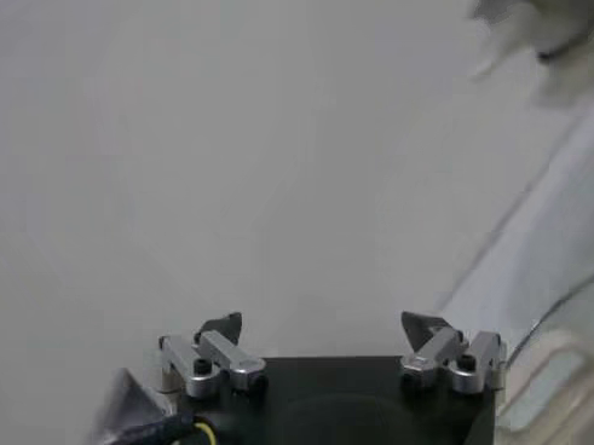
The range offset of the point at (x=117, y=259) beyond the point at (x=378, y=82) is 19.9 centimetres.
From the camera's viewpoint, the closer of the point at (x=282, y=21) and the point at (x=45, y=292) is the point at (x=282, y=21).
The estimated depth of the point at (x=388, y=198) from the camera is 67.5 centimetres.
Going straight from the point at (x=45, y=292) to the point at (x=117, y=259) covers 22.5 centimetres.
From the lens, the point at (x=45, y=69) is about 77.6 centimetres away.
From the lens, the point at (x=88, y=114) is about 78.1 centimetres away.
